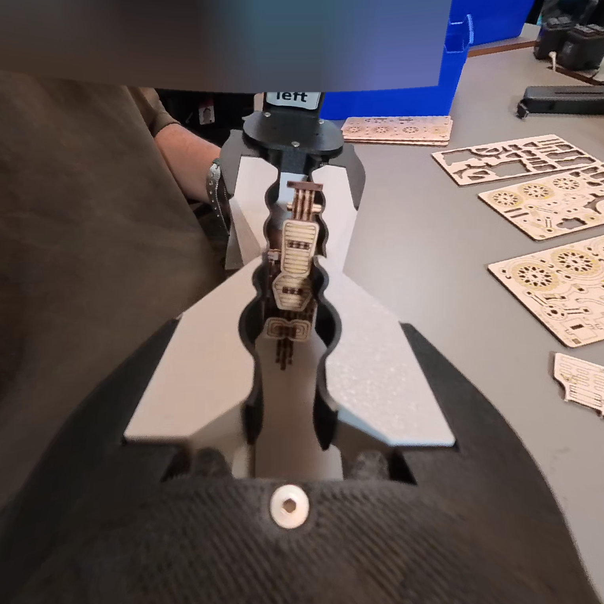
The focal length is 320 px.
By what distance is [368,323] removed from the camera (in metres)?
0.094

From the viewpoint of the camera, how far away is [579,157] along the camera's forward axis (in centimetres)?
39.3

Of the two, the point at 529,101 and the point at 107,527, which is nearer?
the point at 107,527

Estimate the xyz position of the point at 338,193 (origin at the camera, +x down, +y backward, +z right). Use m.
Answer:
(-0.067, -0.194, 0.022)

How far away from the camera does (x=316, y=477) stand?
0.197m

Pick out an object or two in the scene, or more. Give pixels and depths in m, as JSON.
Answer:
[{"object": "blue bin", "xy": [487, 20], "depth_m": 0.725}, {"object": "model", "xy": [293, 276], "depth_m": 0.140}]

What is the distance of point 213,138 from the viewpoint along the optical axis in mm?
1110

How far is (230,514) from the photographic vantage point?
0.165 feet

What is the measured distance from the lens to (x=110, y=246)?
232 mm

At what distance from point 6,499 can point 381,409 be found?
0.667 ft

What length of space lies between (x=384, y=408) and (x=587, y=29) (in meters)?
0.865

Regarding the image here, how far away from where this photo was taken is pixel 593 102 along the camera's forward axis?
0.456 m

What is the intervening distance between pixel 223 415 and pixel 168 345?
0.028m

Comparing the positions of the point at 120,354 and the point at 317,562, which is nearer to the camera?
the point at 317,562

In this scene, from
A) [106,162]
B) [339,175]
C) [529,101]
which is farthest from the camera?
[529,101]

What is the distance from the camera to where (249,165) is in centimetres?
19.7

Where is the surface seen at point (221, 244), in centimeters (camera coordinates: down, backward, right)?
(-6.7, -35.6, -9.2)

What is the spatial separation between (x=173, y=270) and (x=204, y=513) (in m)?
0.252
